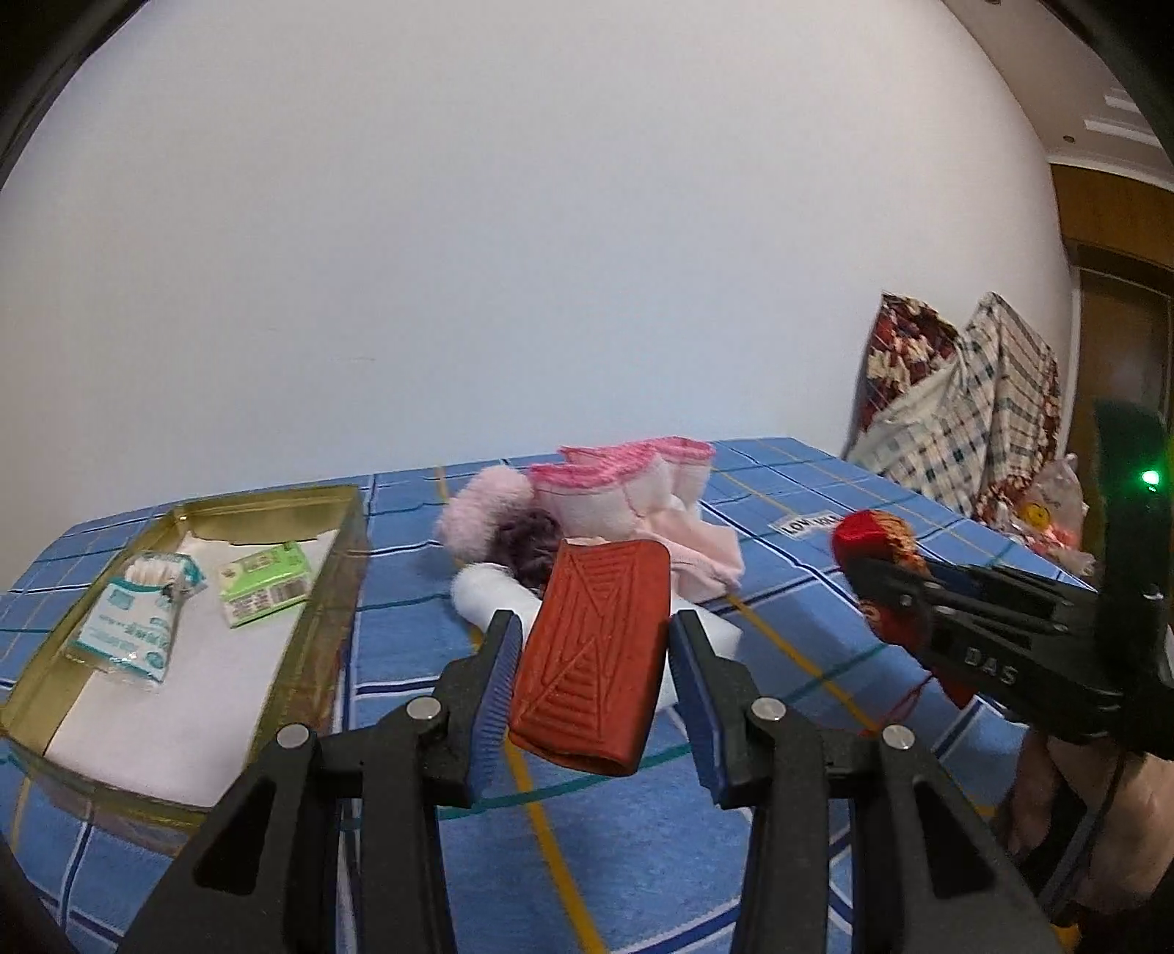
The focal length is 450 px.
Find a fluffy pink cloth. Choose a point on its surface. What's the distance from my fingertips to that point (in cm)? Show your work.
Where the fingertips would meet: at (590, 623), depth ≈ 13.1 cm
Fluffy pink cloth: at (499, 492), depth ≈ 27.1 cm
Forward = object depth - fingertip depth = 27.1 - 13.1 = 14.0 cm
Right of the fingertips ≈ -5.6 cm
Down from the fingertips ≈ -4.3 cm
Straight-line distance = sqrt(forward^2 + right^2 + down^2) = sqrt(14.0^2 + (-5.6)^2 + (-4.3)^2) = 15.7 cm
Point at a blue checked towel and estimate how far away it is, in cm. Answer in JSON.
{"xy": [633, 866], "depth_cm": 12.1}
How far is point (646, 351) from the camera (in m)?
0.569
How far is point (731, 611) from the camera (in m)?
0.267
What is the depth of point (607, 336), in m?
0.542
